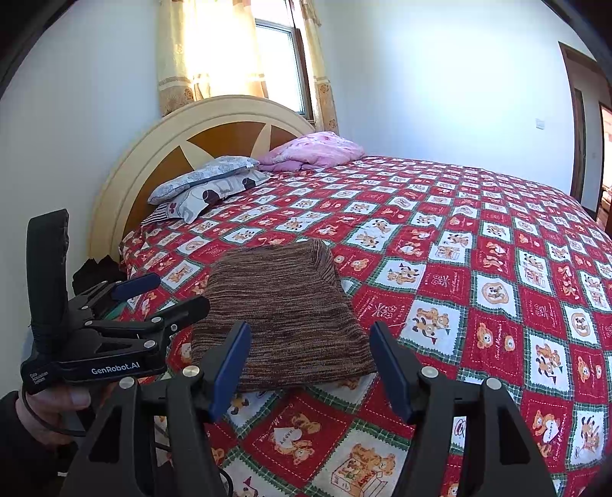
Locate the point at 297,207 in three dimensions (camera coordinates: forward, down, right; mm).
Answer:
(680, -160, -33)

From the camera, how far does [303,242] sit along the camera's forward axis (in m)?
0.388

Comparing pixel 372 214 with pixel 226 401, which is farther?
pixel 372 214

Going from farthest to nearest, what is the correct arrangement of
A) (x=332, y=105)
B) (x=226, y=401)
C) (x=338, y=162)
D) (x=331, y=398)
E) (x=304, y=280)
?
1. (x=332, y=105)
2. (x=338, y=162)
3. (x=304, y=280)
4. (x=331, y=398)
5. (x=226, y=401)

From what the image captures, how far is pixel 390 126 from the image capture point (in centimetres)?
187.6

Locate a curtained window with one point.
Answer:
(230, 50)

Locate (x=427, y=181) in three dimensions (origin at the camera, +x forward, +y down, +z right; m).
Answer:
(0.775, -0.306, 0.450)

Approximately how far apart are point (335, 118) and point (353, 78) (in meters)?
0.648

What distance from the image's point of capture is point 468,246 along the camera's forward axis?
380 millimetres

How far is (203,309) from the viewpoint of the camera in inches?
5.88

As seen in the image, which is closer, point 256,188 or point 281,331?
point 281,331

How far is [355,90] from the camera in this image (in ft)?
6.087

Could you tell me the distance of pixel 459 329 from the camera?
230mm

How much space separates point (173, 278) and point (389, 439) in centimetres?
44.0

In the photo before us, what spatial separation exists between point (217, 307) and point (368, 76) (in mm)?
2457

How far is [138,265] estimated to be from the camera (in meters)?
0.518

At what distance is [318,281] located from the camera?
0.302 metres

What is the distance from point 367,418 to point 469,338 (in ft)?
0.486
